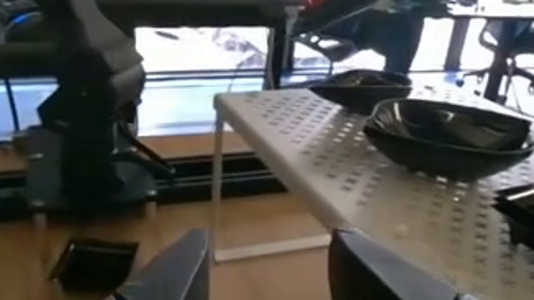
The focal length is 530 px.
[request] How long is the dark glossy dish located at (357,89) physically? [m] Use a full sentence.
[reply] At full length, the dark glossy dish located at (357,89) measures close to 0.068 meters.
